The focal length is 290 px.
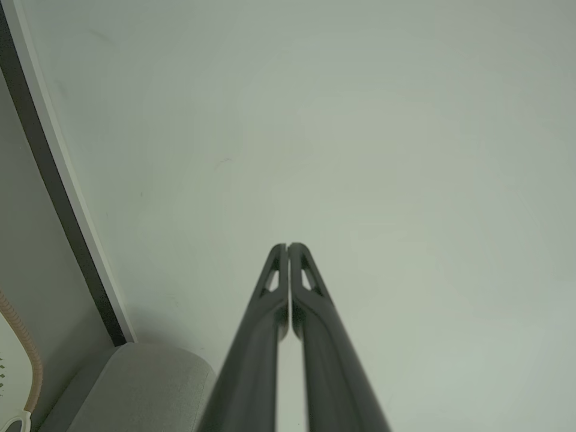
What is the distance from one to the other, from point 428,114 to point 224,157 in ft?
1.242

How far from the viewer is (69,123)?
0.539 meters

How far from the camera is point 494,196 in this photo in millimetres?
590

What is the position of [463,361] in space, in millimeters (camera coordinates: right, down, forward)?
(511, 423, 825)

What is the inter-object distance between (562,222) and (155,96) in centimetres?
84.8

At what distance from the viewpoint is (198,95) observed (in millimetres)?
514

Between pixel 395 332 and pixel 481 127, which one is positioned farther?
pixel 395 332

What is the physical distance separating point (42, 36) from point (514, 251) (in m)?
1.007

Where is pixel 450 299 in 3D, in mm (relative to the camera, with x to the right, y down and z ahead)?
(406, 208, 720)

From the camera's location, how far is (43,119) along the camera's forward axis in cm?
52.5

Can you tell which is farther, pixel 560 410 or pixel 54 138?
pixel 560 410

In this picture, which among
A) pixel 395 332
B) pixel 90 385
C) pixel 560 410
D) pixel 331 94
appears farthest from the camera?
pixel 560 410

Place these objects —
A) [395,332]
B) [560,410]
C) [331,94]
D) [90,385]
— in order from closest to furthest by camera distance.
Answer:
1. [331,94]
2. [90,385]
3. [395,332]
4. [560,410]

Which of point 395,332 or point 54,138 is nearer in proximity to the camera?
point 54,138

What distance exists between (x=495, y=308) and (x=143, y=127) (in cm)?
90.4

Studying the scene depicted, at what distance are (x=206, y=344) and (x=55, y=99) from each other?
681 millimetres

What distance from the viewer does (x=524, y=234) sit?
2.053ft

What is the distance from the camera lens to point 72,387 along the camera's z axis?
0.589 meters

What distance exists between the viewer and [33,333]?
549 millimetres

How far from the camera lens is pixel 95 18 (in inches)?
18.15

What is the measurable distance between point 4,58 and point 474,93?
809 millimetres

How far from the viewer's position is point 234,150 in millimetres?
558

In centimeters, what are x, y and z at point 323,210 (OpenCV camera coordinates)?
(7.4, -1.1, 61.5)
